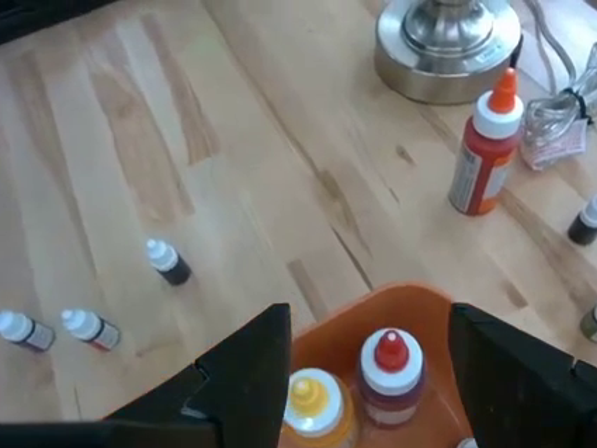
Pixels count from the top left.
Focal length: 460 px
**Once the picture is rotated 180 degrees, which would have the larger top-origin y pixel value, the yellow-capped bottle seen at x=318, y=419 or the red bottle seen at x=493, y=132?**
the red bottle

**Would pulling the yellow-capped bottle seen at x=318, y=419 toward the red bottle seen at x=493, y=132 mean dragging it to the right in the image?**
yes

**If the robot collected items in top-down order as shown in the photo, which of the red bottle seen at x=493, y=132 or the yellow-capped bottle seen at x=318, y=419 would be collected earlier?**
the red bottle

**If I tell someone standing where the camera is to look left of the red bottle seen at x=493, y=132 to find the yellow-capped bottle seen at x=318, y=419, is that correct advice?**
yes

